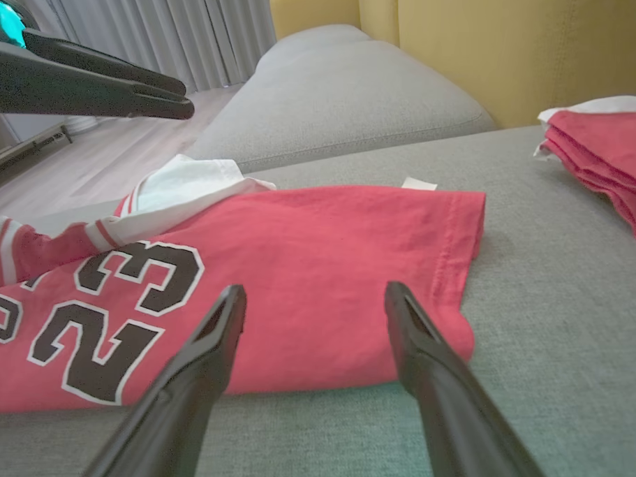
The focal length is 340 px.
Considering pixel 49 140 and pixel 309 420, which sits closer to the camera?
pixel 309 420

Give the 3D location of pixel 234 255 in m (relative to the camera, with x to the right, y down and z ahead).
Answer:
(-0.046, 0.010, 0.187)

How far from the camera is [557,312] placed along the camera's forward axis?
6.39 inches

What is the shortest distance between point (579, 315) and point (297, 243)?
5.57 inches

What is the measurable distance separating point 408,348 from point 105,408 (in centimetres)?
16.0

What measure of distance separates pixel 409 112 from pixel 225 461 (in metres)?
0.549

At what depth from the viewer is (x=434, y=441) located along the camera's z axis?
0.065 m

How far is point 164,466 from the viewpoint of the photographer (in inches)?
2.16

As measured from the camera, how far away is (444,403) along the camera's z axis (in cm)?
6.5

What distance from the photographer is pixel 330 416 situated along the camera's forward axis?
0.139 metres

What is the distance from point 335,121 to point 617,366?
0.510m

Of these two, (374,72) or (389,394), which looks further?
(374,72)

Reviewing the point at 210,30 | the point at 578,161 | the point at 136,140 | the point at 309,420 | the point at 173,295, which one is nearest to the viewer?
the point at 309,420

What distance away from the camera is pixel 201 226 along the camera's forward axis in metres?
0.208

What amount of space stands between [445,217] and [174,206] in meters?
0.167

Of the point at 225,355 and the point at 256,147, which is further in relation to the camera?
the point at 256,147

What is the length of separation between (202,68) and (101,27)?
3.080ft

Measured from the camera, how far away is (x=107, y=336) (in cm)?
17.0

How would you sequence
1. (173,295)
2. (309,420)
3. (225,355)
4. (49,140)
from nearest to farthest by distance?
(225,355), (309,420), (173,295), (49,140)

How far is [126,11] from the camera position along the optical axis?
309.0cm

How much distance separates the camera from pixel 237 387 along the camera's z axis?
5.63 inches

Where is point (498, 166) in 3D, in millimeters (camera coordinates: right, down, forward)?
(151, -60, 294)

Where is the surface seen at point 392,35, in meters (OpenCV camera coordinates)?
(0.301, -0.825, 1.465)
